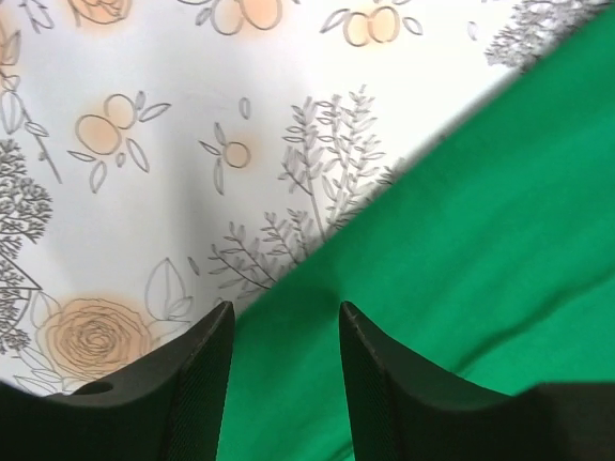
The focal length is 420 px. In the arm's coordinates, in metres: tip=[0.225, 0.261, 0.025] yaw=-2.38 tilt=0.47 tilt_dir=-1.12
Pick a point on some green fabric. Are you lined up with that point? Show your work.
Green fabric: at (489, 262)
Where the gripper would land: (282, 298)
Error right in the picture: about 0.080 m
Error up in the picture: about 0.010 m
Picture right, in the arm's axes = (cos(yaw), sin(yaw)) = (cos(-2.38), sin(-2.38)) = (-0.724, -0.690)
Picture up, in the arm's axes = (-sin(yaw), cos(yaw)) = (0.690, -0.724)
Move = error right * picture right + error up * picture up = 0.080 * (-0.724, -0.690) + 0.010 * (0.690, -0.724) = (-0.051, -0.062) m
Target = tip + move = (0.225, 0.261) + (-0.051, -0.062) = (0.174, 0.199) m
Distance to move = sqrt((-0.051)^2 + (-0.062)^2) = 0.080 m
Lined up (within 0.02 m)? 0.080 >= 0.02, so no
